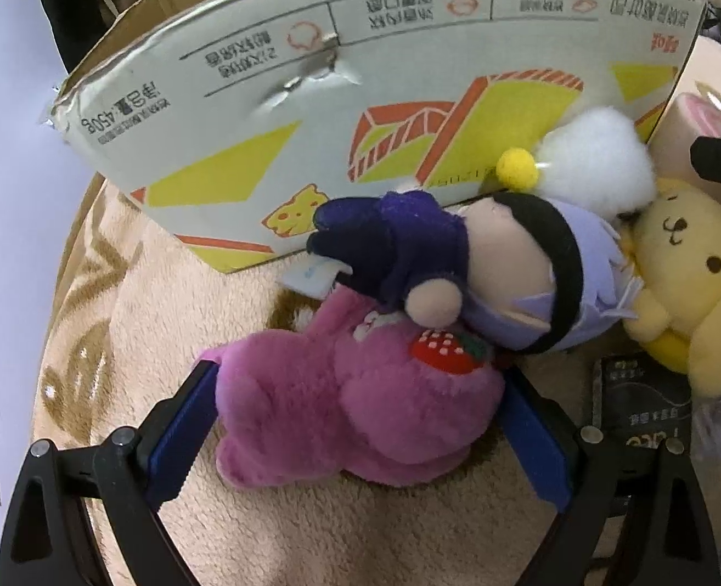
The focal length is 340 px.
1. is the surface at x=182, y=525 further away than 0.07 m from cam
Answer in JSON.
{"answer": true}
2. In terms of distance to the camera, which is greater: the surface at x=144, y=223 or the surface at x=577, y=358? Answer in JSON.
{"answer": "surface at x=144, y=223"}
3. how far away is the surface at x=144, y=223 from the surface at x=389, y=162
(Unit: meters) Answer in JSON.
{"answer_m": 0.195}
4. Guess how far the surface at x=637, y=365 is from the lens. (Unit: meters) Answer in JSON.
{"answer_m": 0.110}
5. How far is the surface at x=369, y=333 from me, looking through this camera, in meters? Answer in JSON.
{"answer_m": 0.096}
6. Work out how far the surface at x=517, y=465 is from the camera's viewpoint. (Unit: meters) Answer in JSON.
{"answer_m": 0.115}
